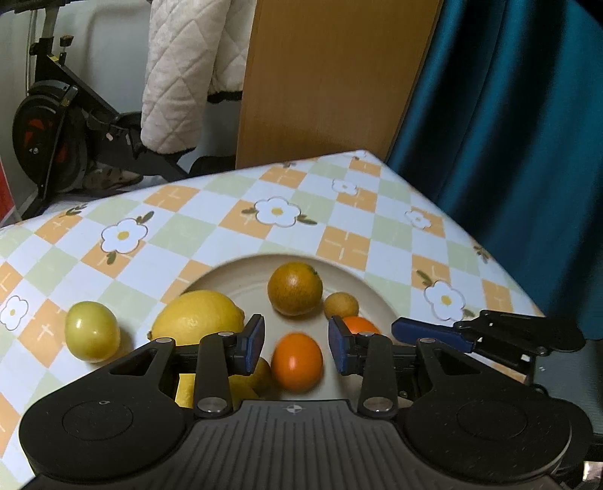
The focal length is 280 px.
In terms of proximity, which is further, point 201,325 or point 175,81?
point 175,81

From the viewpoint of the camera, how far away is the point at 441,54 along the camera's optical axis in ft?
1.164

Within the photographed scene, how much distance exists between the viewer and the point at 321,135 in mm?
508

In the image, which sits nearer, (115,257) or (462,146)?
(115,257)

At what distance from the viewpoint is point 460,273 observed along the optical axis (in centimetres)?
31.0

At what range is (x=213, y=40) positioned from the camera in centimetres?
45.2

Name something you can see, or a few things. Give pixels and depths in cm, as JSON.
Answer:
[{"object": "dull green-orange round citrus", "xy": [294, 288], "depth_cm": 20.6}, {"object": "small tan round fruit", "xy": [341, 305], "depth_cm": 21.7}, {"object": "large yellow lemon", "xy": [197, 319], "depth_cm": 15.8}, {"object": "pale green round fruit", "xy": [91, 331], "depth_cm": 15.1}, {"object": "checked floral tablecloth", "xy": [233, 234], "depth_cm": 29.2}, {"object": "bright orange mandarin", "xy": [297, 362], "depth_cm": 17.1}]

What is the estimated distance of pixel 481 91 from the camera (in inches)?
13.31

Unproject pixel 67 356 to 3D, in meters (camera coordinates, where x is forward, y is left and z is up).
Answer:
(0.163, 0.186, -0.083)

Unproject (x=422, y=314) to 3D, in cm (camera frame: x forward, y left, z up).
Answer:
(25.8, -12.8, -6.0)

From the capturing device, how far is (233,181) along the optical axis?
1.183ft

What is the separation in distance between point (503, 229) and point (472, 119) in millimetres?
208

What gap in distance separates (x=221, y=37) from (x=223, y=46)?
2.2cm

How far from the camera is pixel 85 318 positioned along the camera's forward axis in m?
0.152

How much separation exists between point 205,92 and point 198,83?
0.037 metres

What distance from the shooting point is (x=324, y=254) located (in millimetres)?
292

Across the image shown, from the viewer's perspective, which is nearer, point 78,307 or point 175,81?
point 78,307

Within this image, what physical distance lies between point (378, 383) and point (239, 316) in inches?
4.86
